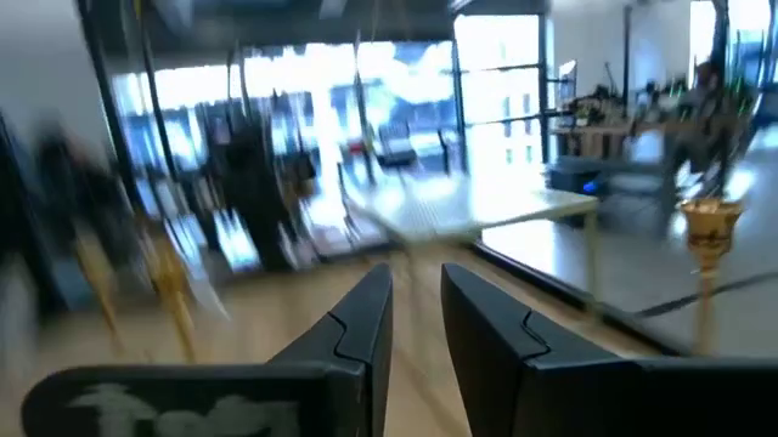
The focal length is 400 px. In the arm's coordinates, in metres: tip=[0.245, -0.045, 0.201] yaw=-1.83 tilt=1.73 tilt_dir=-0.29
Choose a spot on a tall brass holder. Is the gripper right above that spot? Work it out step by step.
Tall brass holder: at (711, 214)
Where the gripper would land: below the image
Error right in the image: about 0.176 m
Error up in the image: about 0.121 m
Image right, in the arm's axes = (cos(yaw), sin(yaw)) = (cos(-1.83), sin(-1.83)) = (-0.256, -0.967)
Image up, in the arm's axes = (-sin(yaw), cos(yaw)) = (0.967, -0.256)
Move = error right * image right + error up * image up = 0.176 * (-0.256, -0.967) + 0.121 * (0.967, -0.256) = (0.072, -0.201) m
Target = tip + move = (0.245, -0.045) + (0.072, -0.201) = (0.317, -0.246) m
Distance to move = sqrt(0.072^2 + (-0.201)^2) = 0.214 m
Lined up (within 0.02 m)? 0.214 >= 0.02, so no
